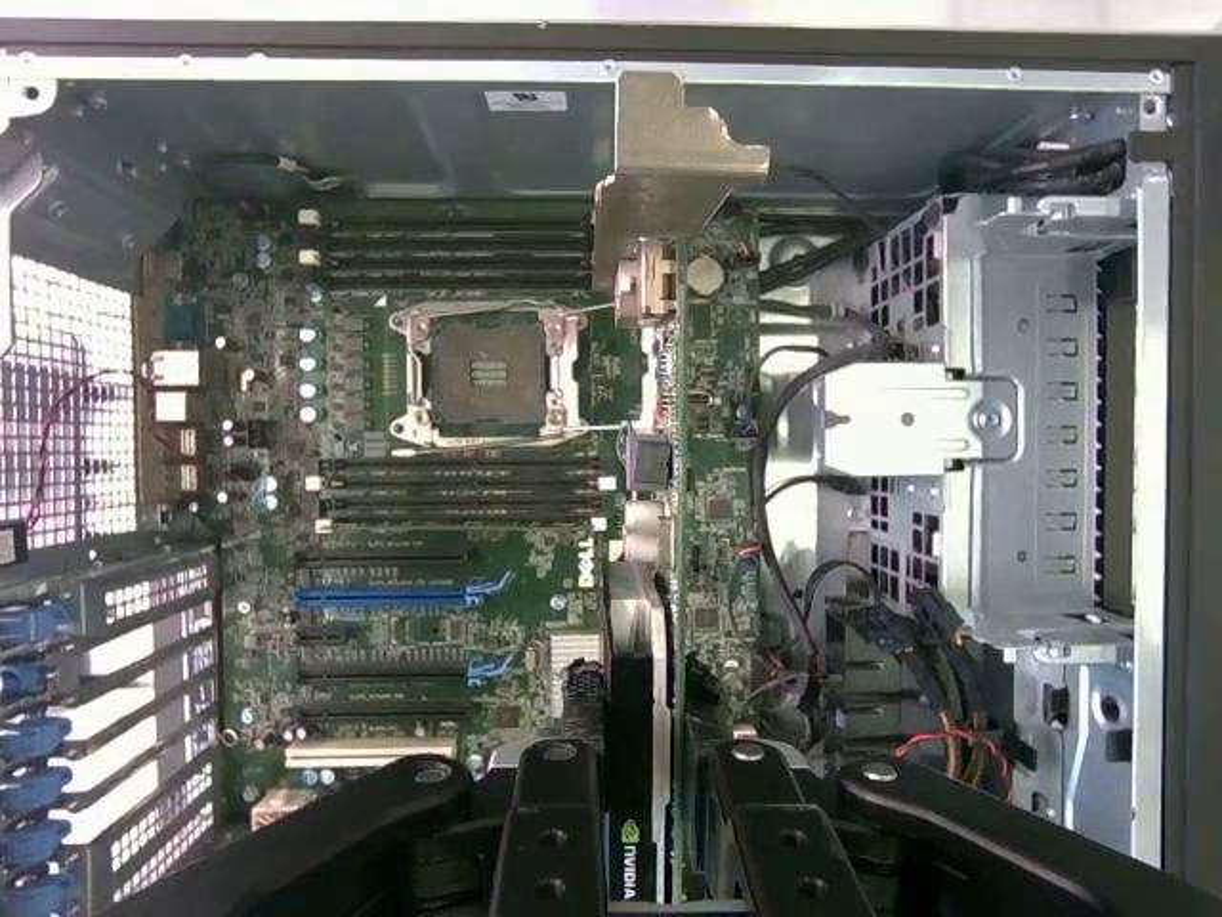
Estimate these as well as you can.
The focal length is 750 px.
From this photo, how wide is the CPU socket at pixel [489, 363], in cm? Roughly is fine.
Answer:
9 cm.
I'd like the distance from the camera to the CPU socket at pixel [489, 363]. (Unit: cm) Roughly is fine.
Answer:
39 cm.
